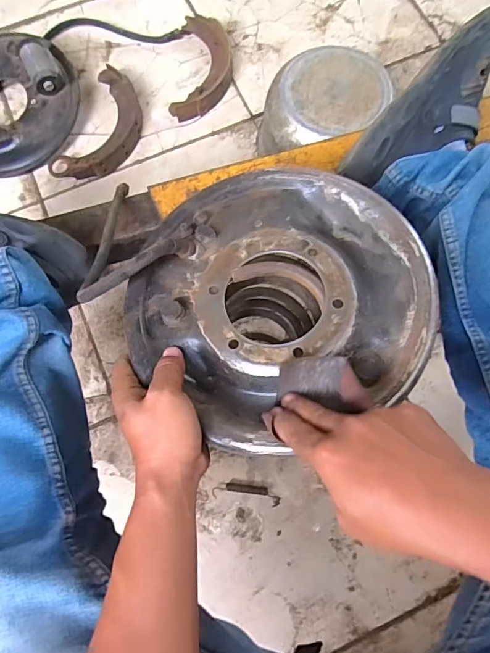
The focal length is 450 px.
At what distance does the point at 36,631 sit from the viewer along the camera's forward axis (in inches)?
12.02

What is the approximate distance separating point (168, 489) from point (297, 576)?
38.5 centimetres

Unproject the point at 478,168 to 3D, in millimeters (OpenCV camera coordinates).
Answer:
(246, -167, 471)

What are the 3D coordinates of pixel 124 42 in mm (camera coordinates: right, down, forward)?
(-230, -542, 853)

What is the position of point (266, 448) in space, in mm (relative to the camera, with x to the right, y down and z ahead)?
(17, 96, 351)

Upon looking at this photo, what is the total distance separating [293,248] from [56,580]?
0.328 meters

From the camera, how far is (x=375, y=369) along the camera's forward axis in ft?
1.249

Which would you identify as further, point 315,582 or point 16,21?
point 16,21

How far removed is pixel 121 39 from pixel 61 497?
0.846 meters

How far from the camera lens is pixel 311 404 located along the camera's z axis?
348 millimetres

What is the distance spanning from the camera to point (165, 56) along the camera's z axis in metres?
0.841

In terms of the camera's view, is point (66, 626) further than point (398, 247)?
No

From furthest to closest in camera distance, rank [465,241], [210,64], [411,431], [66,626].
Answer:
[210,64] → [465,241] → [66,626] → [411,431]

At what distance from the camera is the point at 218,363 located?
39.4cm

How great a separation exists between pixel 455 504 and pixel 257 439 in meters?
0.155

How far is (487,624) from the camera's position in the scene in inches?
12.41

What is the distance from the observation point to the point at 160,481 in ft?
1.058

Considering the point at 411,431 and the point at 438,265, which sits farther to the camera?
the point at 438,265

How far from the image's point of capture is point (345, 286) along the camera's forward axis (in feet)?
1.303

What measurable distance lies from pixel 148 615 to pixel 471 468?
0.698 feet

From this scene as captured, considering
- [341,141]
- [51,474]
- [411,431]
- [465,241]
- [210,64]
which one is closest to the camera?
[411,431]

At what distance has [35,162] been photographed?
0.780 m

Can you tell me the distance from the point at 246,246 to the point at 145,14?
714 mm
